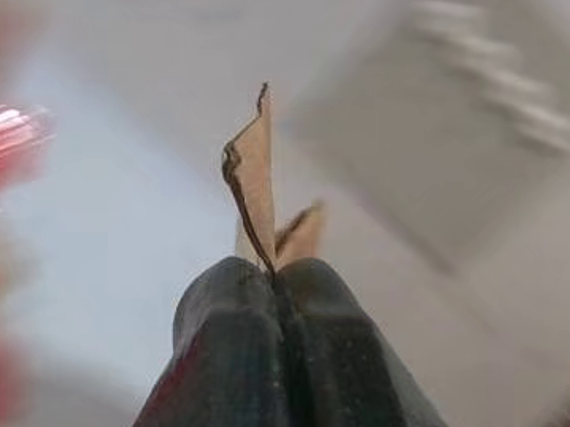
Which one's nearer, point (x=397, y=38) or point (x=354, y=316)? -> Point (x=354, y=316)
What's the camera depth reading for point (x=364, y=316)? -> 75 mm
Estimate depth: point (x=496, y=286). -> 886 mm
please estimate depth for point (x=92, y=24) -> 783 mm
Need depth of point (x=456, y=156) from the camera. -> 847 mm
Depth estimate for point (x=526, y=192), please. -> 866 mm
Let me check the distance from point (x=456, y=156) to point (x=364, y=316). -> 803 mm
